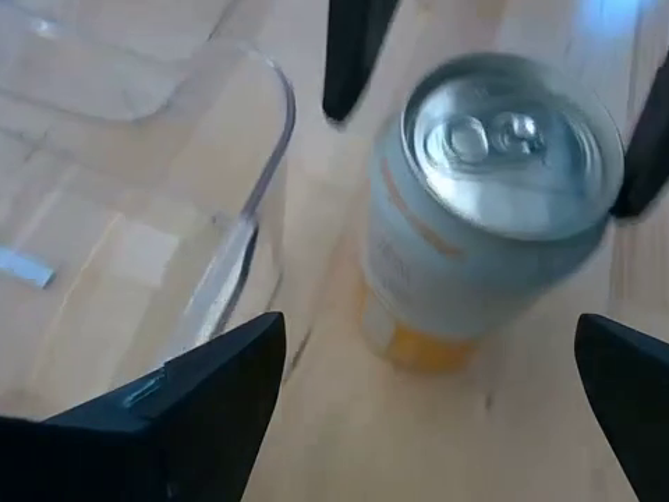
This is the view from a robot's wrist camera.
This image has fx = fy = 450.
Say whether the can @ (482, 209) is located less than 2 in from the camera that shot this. no
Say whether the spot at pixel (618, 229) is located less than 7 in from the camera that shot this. no
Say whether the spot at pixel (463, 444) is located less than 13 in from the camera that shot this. yes
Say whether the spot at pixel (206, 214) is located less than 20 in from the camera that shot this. yes
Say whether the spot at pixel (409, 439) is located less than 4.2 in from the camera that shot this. no
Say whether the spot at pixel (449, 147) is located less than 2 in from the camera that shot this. no
